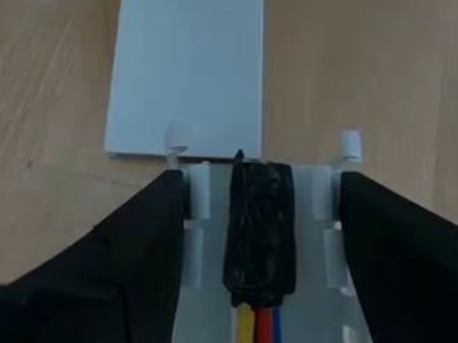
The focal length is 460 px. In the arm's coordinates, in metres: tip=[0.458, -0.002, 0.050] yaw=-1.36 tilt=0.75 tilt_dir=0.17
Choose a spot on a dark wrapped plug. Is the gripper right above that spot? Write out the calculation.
Dark wrapped plug: at (256, 226)
Where the gripper would land: (254, 193)
Error right in the picture ≈ 0.000 m
Error up in the picture ≈ -0.008 m
Picture right, in the arm's axes = (cos(yaw), sin(yaw)) = (cos(-1.36), sin(-1.36)) = (0.209, -0.978)
Picture up, in the arm's axes = (-sin(yaw), cos(yaw)) = (0.978, 0.209)
Move = error right · picture right + error up · picture up = 0.000 · (0.209, -0.978) + (-0.008) · (0.978, 0.209) = (-0.008, -0.002) m
Goal = tip + move = (0.458, -0.002) + (-0.008, -0.002) = (0.450, -0.004) m
Length of the move = √((-0.008)² + (-0.002)²) = 0.008 m
Lined up (within 0.02 m)? 0.008 < 0.02, so yes
